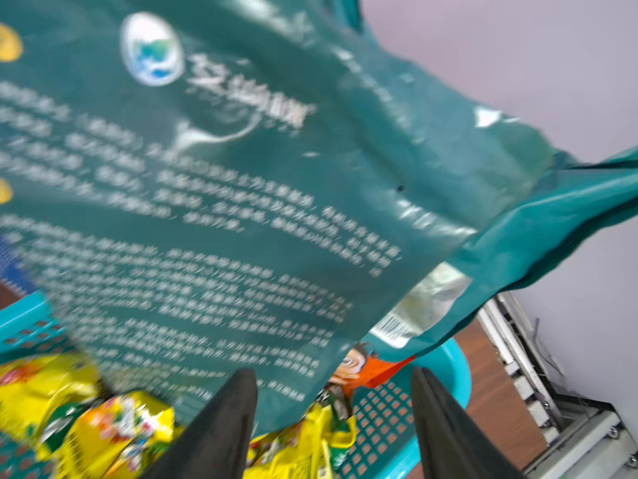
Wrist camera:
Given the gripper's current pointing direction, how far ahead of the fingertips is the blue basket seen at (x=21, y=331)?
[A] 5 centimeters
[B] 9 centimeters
[B] 9 centimeters
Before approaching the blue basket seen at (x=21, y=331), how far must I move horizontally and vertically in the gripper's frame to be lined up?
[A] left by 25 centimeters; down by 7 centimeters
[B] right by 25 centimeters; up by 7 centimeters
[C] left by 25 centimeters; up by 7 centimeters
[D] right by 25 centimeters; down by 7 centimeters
[A] left by 25 centimeters; down by 7 centimeters
